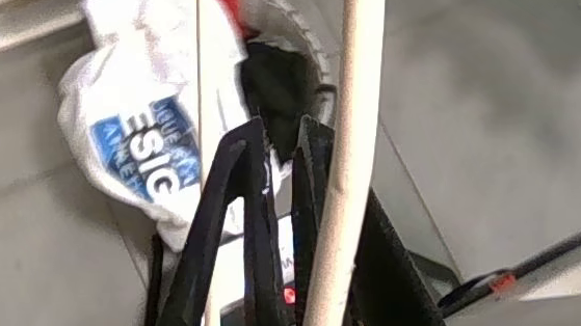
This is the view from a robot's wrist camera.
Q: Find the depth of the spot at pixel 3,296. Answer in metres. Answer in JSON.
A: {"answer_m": 1.238}
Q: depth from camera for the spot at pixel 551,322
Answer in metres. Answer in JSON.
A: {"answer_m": 0.338}
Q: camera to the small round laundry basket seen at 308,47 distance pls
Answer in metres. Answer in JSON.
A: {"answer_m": 1.115}
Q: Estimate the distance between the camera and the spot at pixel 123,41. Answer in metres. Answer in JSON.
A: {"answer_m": 1.001}
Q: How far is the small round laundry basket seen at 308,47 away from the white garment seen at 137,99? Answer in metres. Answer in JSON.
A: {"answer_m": 0.301}
